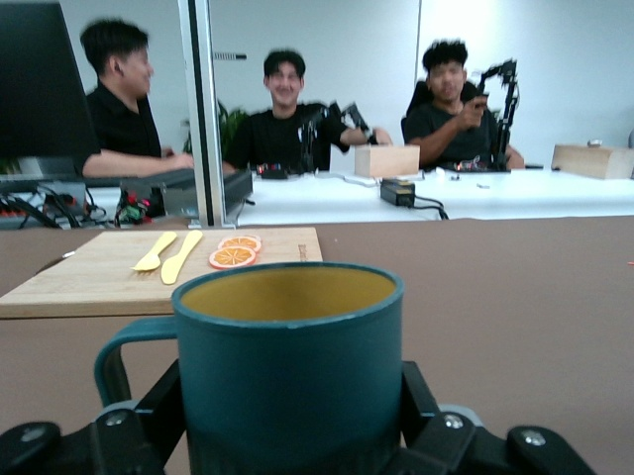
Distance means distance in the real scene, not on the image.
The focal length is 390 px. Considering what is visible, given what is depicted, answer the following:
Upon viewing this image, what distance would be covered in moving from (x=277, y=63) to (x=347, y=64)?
120.9 cm

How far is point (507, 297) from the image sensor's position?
1.364ft

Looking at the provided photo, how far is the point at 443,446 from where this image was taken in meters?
0.099

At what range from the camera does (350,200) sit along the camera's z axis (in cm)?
88.6

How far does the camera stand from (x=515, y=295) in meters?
0.421

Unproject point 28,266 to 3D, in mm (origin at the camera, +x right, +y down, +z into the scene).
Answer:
(-383, 33, 499)

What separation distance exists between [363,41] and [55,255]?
2491 millimetres

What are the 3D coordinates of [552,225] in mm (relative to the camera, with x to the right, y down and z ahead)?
(416, -30, 684)

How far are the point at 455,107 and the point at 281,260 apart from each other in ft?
4.839

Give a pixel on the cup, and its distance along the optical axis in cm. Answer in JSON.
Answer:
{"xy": [293, 346], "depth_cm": 9.4}

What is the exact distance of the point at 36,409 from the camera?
25.8cm

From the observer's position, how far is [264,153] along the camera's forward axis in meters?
1.600

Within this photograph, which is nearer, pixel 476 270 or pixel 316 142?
pixel 476 270

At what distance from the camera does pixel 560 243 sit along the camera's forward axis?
58.8 centimetres

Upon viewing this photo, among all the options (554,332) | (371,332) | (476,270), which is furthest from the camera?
(476,270)

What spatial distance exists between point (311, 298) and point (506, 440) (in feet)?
0.286

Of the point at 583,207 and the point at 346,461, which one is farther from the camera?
the point at 583,207

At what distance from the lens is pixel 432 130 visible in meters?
1.601
